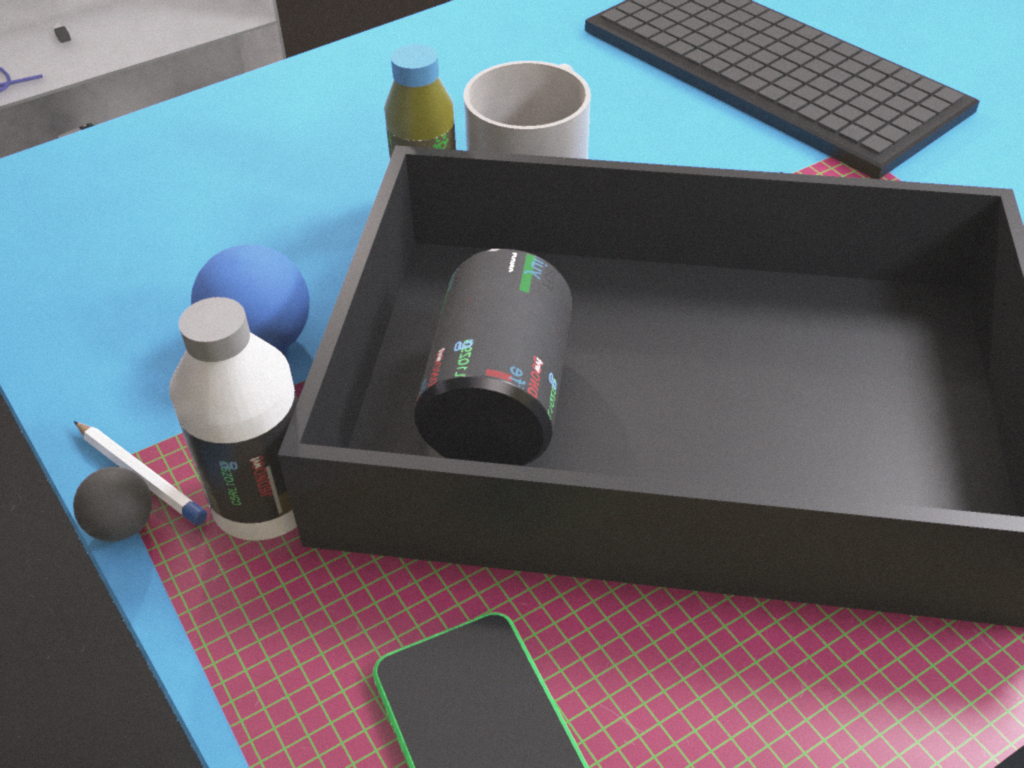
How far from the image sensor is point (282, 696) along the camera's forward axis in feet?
1.66

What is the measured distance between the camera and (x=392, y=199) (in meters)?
0.66

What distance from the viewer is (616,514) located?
508mm

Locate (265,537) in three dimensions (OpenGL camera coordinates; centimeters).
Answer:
(-13.0, -8.1, -56.8)

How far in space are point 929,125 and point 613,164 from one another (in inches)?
11.33

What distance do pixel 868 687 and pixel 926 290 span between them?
0.29 metres

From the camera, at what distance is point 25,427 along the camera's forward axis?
627mm

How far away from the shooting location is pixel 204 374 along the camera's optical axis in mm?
497

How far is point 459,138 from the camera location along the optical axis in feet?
2.71

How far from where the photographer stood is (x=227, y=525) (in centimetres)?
56.5

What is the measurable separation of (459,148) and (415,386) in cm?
25.3

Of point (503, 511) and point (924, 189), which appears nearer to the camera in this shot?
point (503, 511)

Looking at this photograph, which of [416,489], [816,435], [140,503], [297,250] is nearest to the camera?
[416,489]

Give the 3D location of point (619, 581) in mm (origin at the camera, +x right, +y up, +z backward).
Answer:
(55, -100, -547)

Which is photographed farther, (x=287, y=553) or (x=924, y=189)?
(x=924, y=189)

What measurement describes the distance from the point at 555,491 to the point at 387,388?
174 mm

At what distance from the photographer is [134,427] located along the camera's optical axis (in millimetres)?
626
